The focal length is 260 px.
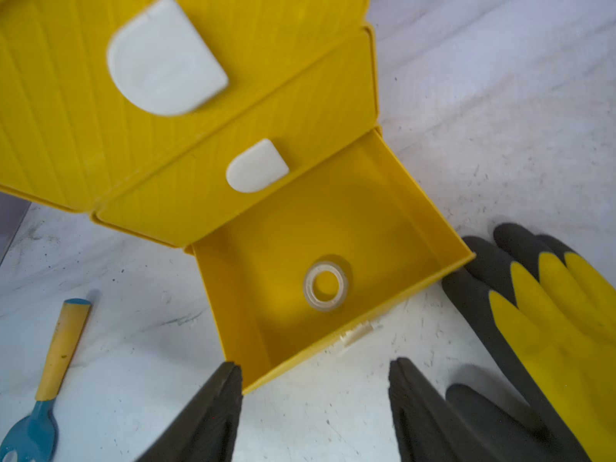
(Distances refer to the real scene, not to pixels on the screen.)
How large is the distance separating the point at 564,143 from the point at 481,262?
13.5 cm

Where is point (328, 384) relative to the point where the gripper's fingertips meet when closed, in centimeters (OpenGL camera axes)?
(1.5, -7.3, -12.8)

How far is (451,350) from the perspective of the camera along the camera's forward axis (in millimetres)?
203

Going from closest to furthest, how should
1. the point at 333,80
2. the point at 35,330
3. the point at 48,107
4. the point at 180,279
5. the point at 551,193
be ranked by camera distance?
the point at 48,107 → the point at 333,80 → the point at 551,193 → the point at 180,279 → the point at 35,330

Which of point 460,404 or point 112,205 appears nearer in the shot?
point 112,205

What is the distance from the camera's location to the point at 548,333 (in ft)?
0.54

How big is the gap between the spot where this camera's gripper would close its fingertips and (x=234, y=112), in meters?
0.12

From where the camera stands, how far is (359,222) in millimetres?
254

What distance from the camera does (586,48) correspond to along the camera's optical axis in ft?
0.78

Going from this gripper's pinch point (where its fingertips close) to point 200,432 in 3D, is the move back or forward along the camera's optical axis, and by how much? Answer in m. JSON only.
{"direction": "back", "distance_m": 0.030}

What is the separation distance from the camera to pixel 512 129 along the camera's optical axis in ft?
0.78

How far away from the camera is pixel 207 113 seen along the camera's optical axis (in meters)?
0.13

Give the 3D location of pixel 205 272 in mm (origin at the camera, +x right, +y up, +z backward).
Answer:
(-87, -33, -222)

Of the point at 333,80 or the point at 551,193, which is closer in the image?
the point at 333,80

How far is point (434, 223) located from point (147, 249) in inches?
13.14

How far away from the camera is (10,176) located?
115mm

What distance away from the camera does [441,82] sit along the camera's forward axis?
27.7cm

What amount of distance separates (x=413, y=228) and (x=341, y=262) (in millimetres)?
73

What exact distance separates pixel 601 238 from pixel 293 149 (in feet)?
0.80

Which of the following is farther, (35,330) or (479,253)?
(35,330)

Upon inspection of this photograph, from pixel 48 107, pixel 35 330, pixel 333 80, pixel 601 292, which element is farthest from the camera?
pixel 35 330

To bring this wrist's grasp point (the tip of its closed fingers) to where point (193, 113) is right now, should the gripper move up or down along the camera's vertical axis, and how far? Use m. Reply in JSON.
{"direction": "up", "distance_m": 0.102}

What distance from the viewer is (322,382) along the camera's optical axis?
0.23 meters

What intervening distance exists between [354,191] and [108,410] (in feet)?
1.11

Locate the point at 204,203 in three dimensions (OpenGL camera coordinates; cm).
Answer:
(-7.3, 1.8, -18.3)

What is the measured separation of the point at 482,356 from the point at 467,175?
14.5 centimetres

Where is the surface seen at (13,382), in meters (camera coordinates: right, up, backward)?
(-0.372, -0.178, -0.337)
